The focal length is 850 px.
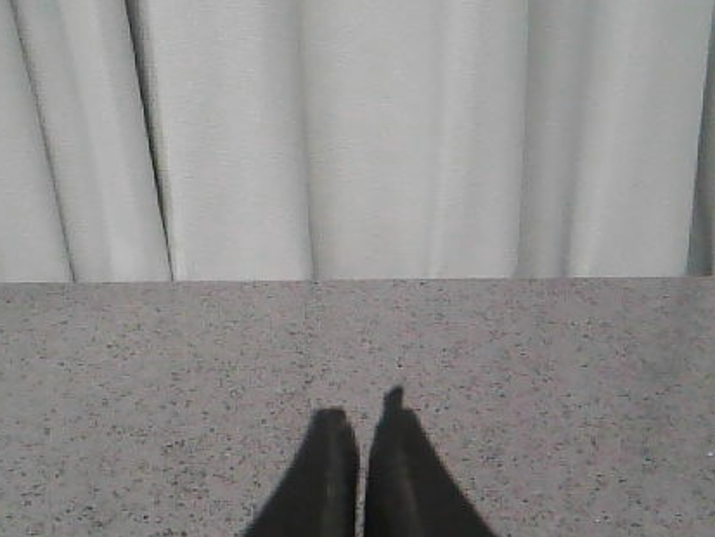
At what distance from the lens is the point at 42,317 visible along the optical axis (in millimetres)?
599

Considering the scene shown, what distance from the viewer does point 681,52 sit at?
1.914 ft

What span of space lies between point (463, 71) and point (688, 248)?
0.244m

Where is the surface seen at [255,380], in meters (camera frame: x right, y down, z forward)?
(-0.064, 0.070, 0.541)

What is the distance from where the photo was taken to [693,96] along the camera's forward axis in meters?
0.603

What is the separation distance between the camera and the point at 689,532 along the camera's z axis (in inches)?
17.34

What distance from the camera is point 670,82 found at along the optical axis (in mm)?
592

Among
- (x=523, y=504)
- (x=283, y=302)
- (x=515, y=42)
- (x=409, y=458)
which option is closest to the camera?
(x=409, y=458)

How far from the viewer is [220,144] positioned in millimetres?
588

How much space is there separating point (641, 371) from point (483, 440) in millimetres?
129

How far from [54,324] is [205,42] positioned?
21.8 cm

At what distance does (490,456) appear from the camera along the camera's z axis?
0.486 m

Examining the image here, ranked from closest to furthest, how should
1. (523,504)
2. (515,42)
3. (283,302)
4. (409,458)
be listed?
(409,458) < (523,504) < (515,42) < (283,302)

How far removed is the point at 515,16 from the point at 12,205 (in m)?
0.370

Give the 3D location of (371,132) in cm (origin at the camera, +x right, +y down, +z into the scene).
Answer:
(1.0, -10.0, 62.3)

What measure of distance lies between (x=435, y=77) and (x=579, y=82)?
0.343 ft

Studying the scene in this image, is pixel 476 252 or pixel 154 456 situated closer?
pixel 154 456

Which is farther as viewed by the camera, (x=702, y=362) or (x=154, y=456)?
(x=702, y=362)

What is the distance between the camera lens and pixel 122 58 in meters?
0.558

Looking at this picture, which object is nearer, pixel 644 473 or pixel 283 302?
pixel 644 473

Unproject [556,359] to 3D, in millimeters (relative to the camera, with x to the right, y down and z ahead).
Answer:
(131, 60, 566)

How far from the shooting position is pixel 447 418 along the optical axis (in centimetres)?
51.3

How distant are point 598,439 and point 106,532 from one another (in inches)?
10.77
